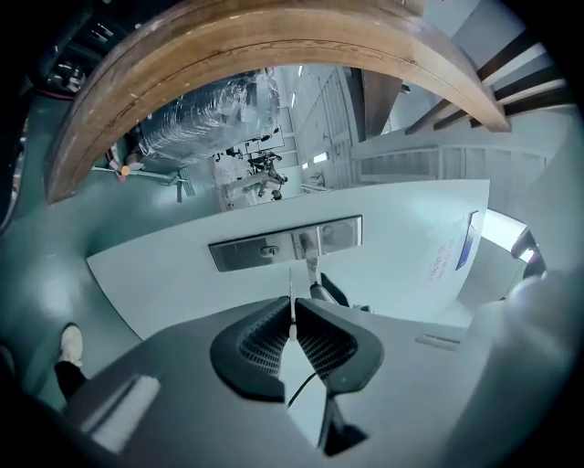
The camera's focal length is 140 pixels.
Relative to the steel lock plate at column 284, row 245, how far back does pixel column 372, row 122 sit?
65.7 centimeters
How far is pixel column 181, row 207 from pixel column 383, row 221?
162.6 centimeters
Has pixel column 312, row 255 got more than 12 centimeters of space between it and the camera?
Yes
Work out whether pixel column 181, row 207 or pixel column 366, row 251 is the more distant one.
Pixel column 181, row 207
